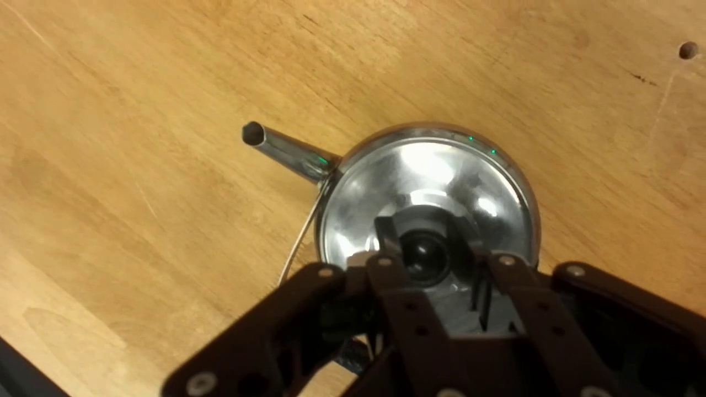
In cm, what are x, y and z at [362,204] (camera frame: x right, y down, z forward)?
(0.4, 0.2, 18.1)

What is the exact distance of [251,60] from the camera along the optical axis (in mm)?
266

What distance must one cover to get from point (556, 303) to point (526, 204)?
0.085m

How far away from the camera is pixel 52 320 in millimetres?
319

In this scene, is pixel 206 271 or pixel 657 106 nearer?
pixel 657 106

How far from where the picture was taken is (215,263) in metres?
0.288

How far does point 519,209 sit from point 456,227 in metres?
0.035

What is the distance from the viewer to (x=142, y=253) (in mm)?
298

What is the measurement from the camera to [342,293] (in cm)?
11.8

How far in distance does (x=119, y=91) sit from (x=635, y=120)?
1.088 feet

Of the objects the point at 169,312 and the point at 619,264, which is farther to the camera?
the point at 169,312

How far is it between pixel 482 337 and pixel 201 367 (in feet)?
0.208

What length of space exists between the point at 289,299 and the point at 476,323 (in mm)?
95

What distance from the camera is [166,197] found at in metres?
0.288

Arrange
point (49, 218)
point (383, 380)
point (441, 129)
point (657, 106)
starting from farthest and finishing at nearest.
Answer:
1. point (49, 218)
2. point (657, 106)
3. point (441, 129)
4. point (383, 380)

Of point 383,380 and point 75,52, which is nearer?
point 383,380

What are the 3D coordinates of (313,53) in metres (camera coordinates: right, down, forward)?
(-0.026, -0.094, 0.258)

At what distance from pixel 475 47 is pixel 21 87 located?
322 mm

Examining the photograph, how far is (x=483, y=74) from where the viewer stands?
0.242 metres

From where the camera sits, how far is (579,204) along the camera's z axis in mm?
242

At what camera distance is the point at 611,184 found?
0.237 metres

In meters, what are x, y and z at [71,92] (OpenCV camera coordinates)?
(-0.203, -0.077, 0.291)

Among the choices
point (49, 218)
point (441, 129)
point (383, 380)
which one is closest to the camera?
point (383, 380)
